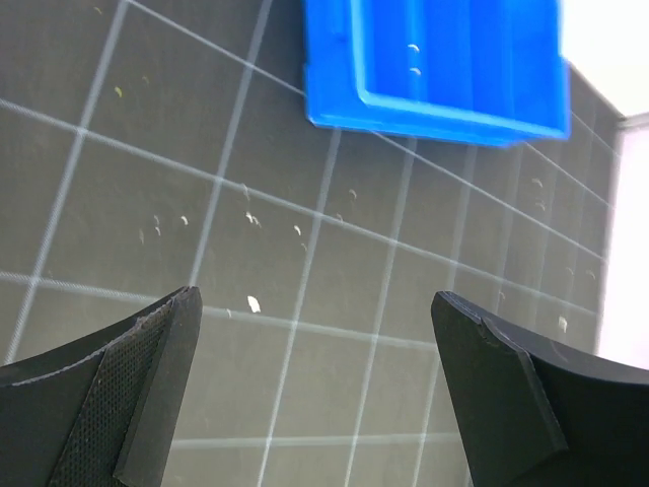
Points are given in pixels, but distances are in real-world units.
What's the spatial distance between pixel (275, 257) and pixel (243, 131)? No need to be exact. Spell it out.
Twelve centimetres
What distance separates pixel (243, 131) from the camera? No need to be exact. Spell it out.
Thirty-five centimetres
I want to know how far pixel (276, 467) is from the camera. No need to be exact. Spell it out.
Thirty-seven centimetres
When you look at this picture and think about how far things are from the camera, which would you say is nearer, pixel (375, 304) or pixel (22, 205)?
Pixel (22, 205)
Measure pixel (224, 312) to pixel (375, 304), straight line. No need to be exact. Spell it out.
Seventeen centimetres
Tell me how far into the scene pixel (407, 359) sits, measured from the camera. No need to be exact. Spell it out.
Forty-seven centimetres
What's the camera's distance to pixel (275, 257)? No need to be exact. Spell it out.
Thirty-seven centimetres
